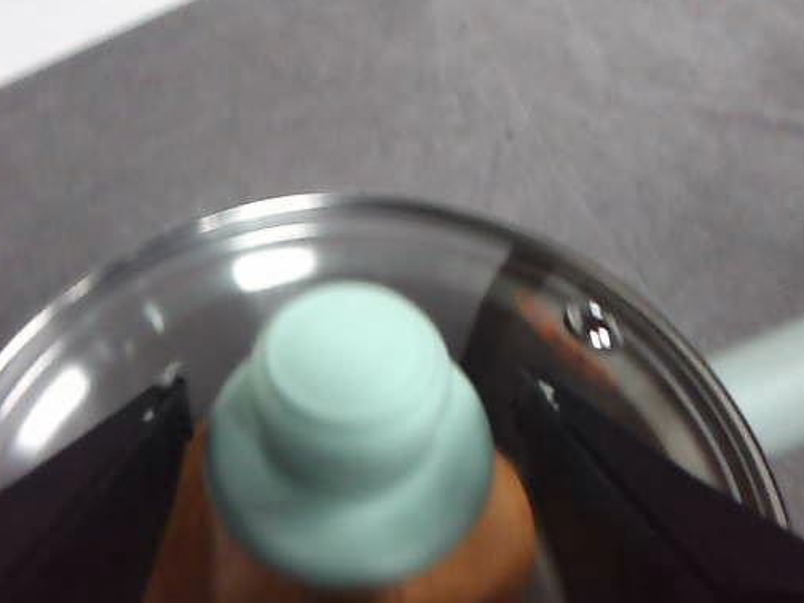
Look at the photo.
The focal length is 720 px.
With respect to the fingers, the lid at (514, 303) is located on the right.
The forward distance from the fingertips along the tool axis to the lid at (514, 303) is 6.5 centimetres.
